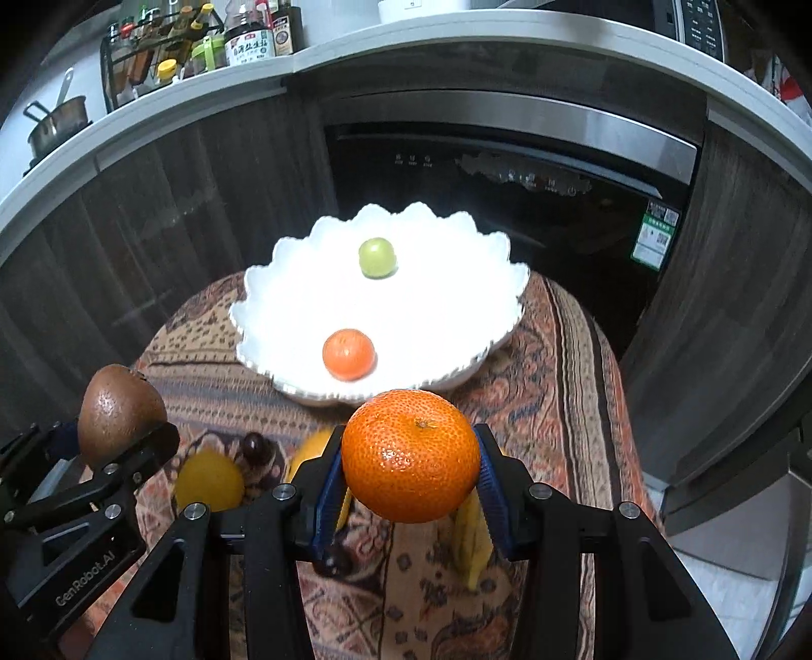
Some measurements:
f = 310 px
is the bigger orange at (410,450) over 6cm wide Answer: No.
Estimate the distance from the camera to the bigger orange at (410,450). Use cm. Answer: 8.7cm.
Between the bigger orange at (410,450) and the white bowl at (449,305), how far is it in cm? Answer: 25.7cm.
